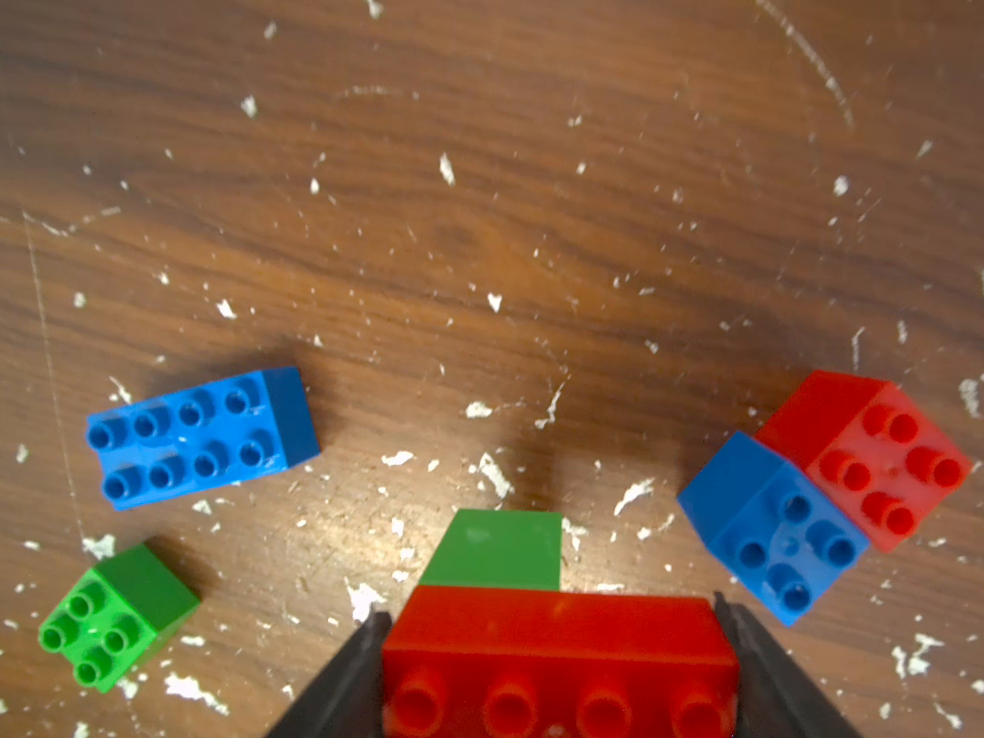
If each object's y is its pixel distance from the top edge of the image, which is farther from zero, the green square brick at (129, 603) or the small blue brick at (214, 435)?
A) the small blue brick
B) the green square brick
B
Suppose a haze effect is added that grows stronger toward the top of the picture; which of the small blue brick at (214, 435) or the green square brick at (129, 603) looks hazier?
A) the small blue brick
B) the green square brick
A
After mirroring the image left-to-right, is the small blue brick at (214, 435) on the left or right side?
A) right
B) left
A
